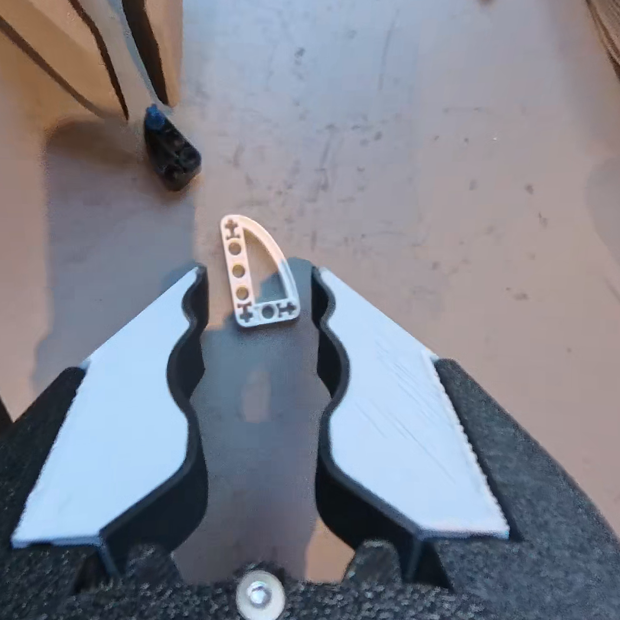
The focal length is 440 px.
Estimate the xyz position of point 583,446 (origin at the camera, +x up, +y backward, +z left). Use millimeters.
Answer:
(-57, -193, -111)

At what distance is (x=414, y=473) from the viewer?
0.240 feet

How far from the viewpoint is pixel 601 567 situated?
0.206ft

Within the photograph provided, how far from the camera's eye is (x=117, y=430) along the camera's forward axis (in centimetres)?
7.4

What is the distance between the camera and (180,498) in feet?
0.22

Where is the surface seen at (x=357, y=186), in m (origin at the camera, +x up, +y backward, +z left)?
(0.046, -0.167, -0.016)

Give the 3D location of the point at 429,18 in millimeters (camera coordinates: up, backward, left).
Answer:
(110, -173, -43)

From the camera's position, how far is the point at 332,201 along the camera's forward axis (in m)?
0.17

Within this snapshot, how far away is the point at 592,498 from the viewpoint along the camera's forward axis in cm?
19.5

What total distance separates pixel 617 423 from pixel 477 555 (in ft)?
0.56

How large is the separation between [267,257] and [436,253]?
66 mm

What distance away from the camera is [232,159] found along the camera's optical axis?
15.5cm

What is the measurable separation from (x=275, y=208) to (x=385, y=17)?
0.08 metres

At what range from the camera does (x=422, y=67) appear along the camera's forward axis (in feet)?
0.57

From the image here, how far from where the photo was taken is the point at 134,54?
0.14m
